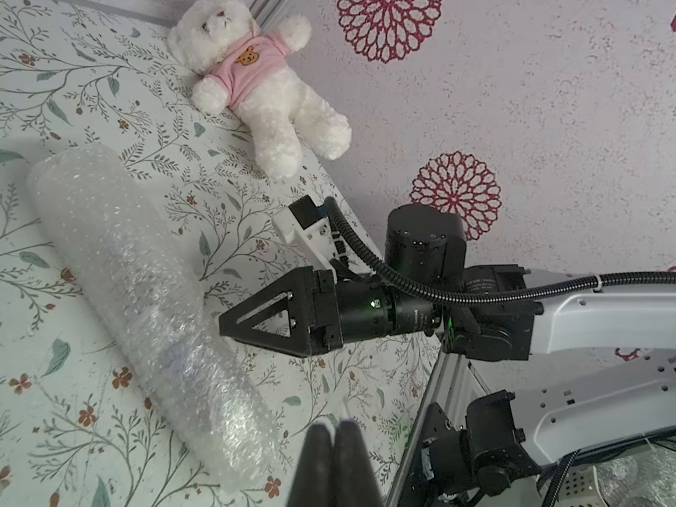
Question: Please report the distance between the lens and the bubble wrap at (114, 240). [inches] A rough figure will do.
Answer: 13 inches

Question: What is the real-world size of the bubble wrap at (114, 240) at its longest, in inches? A rough figure will do.
Answer: 12 inches

Question: Estimate the real-world distance between the bubble wrap at (114, 240) and the white teddy bear at (249, 81). [inches] A rough figure will do.
Answer: 14 inches

